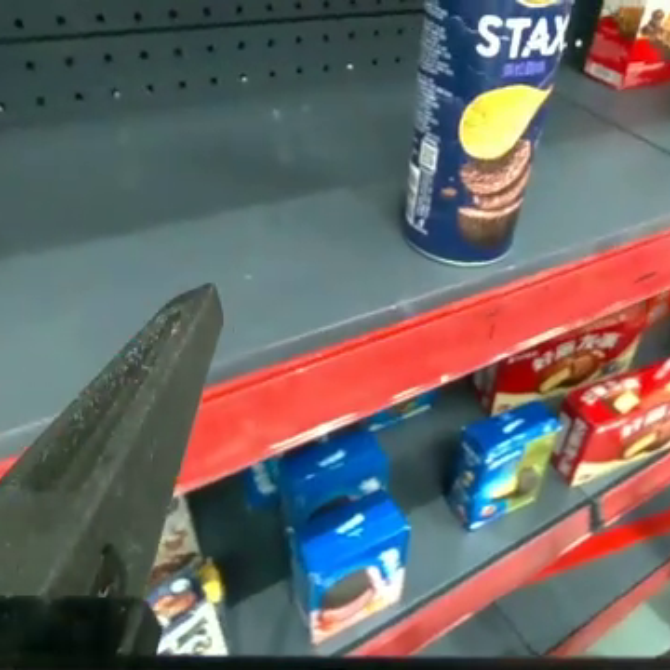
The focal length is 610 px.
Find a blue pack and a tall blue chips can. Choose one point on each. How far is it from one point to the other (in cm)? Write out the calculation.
Blue pack: at (509, 443), depth ≈ 60.2 cm
Tall blue chips can: at (492, 47), depth ≈ 25.7 cm
Gap in the image plane ≈ 23.4 cm
Depth gap = 60.2 - 25.7 = 34.5 cm
Straight-line distance = √(gap in the image plane² + depth gap²) = √(23.4² + 34.5²) = 41.7 cm
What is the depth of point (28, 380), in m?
0.24
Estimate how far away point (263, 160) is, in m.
0.40
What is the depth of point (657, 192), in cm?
43.5
